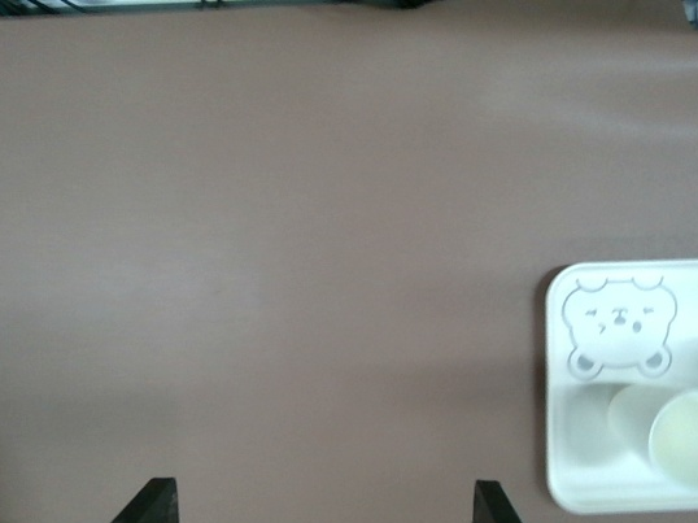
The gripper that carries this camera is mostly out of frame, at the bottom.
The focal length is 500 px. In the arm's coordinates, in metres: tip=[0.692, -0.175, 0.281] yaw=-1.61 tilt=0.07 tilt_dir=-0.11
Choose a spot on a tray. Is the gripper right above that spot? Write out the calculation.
Tray: at (694, 312)
Where the gripper would land: (344, 380)
Offset right in the picture ~ 0.313 m
Offset up in the picture ~ 0.055 m
Picture right, in the arm's axes = (cos(yaw), sin(yaw)) = (cos(-1.61), sin(-1.61)) = (-0.039, -0.999)
Picture up, in the arm's axes = (-sin(yaw), cos(yaw)) = (0.999, -0.039)
Move = offset right * picture right + offset up * picture up = 0.313 * (-0.039, -0.999) + 0.055 * (0.999, -0.039) = (0.043, -0.315) m
Target = tip + move = (0.692, -0.175) + (0.043, -0.315) = (0.735, -0.490) m
Length of the move = sqrt(0.043**2 + (-0.315)**2) = 0.318 m
Lined up (within 0.02 m)? 0.318 >= 0.02, so no
